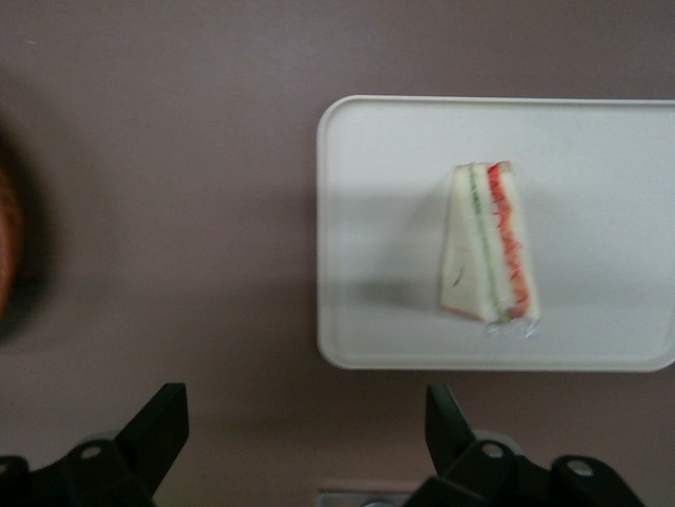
Looking through the camera, the tray @ (x=359, y=233) is about 38.8cm away.
Looking through the camera, the sandwich @ (x=487, y=246) is about 32.0cm away.
Looking through the camera, pixel (x=169, y=188) is about 37.8cm away.
Looking through the camera, pixel (x=115, y=402) is about 45.4cm away.
